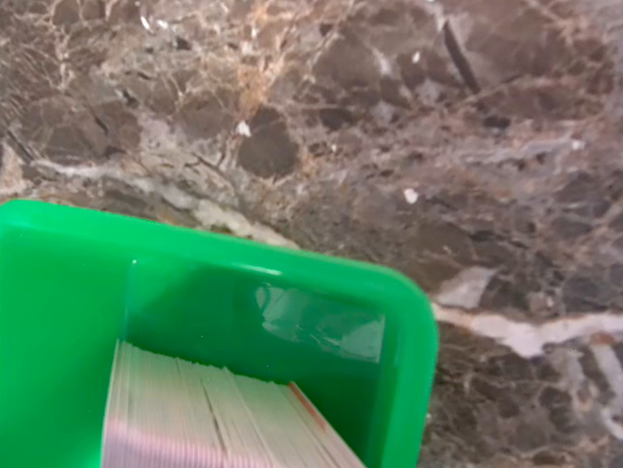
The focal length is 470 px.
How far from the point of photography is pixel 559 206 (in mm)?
109

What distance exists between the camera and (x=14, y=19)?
14.7 cm

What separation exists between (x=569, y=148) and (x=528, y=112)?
1.2cm

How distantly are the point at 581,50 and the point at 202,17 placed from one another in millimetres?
92

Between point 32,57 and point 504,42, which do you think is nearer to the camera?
point 504,42

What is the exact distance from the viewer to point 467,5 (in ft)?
0.379

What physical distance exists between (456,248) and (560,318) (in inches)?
1.07

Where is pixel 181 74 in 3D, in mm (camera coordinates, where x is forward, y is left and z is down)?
(133, 36, -40)

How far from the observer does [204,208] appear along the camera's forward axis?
130 millimetres

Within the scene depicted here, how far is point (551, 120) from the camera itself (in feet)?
0.362

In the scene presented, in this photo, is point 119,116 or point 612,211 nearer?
point 612,211

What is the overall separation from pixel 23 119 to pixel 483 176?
0.442 ft

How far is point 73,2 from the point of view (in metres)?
0.142

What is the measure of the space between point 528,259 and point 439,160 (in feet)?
0.097

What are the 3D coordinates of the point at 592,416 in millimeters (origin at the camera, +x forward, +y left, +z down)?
(106, -64, 39)

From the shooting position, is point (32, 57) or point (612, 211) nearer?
point (612, 211)

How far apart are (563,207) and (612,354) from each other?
3.2 centimetres

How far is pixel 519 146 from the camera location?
0.367ft

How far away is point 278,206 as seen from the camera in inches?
4.92

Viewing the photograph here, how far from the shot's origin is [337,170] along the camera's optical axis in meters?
0.121

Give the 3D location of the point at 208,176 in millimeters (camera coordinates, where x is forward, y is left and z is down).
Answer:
(130, 29, -14)
